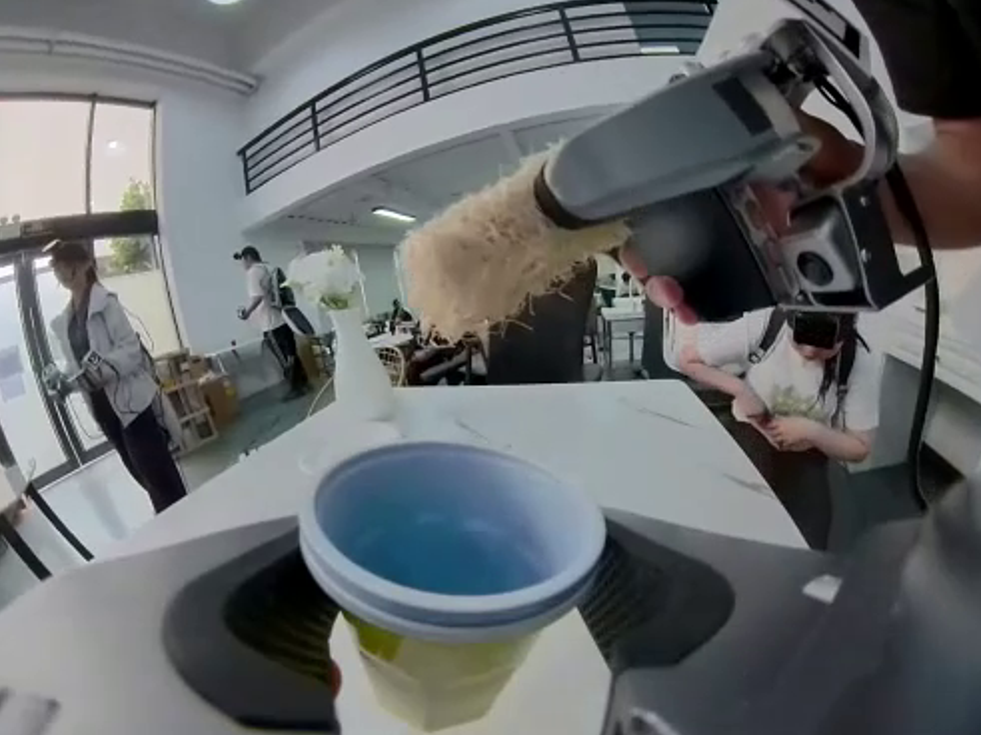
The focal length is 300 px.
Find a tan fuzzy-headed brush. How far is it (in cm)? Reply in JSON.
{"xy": [492, 252], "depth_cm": 8.6}
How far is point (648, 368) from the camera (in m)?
2.05
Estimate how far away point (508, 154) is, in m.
3.22
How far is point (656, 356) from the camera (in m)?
1.93
